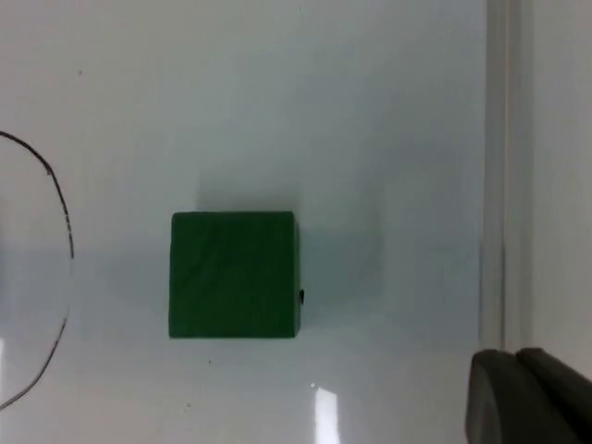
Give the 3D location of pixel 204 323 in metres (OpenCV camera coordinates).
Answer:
(-0.034, 0.032, 0.214)

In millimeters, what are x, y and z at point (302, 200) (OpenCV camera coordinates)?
(3, -18, 270)

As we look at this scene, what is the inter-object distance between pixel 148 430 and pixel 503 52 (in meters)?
0.245

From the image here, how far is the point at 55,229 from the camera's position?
277 mm

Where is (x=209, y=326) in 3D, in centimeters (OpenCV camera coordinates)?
(-3.2, 3.4, 21.4)

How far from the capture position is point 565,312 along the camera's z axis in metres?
0.258

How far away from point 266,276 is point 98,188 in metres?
0.114

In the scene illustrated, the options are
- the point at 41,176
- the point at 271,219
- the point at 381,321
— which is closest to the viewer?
the point at 271,219

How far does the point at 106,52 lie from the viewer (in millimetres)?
287

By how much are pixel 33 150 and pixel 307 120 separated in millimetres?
137

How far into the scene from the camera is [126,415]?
26.3 cm

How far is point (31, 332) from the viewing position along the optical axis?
0.891ft

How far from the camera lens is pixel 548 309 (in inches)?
10.17

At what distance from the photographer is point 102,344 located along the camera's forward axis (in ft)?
0.880

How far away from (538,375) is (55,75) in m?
0.269

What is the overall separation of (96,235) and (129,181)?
0.100ft

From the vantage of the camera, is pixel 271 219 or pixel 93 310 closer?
pixel 271 219

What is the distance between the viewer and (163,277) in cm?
27.0

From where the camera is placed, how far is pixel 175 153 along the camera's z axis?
10.93 inches

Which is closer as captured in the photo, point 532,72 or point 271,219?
point 271,219

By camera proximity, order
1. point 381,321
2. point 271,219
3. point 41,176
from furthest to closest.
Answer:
point 41,176 → point 381,321 → point 271,219

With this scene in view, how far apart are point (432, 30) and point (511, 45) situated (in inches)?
1.50

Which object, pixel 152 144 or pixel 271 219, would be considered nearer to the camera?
pixel 271 219
